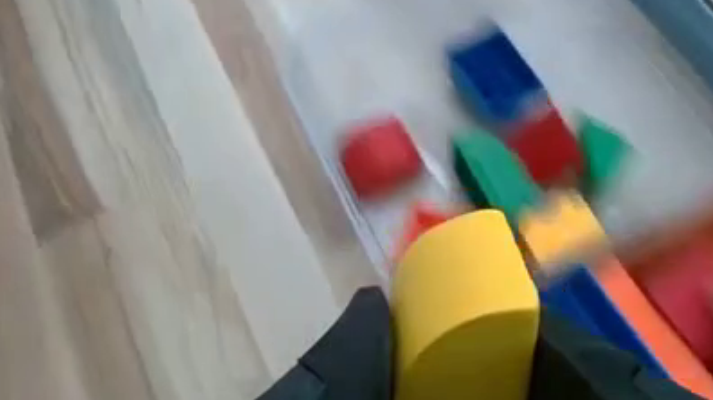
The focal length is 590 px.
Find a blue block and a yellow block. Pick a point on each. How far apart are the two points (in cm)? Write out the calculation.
Blue block: at (494, 78), depth ≈ 29.1 cm
Yellow block: at (467, 305), depth ≈ 8.5 cm
Offset in the image plane ≈ 9.0 cm
Depth offset = 29.1 − 8.5 = 20.6 cm
Straight-line distance = √(offset in the image plane² + depth offset²) = √(9.0² + 20.6²) = 22.5 cm
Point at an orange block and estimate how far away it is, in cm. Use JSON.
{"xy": [679, 355], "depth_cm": 19.8}
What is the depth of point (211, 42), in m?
0.354
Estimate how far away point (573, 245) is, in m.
0.245
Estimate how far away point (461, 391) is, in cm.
8.6
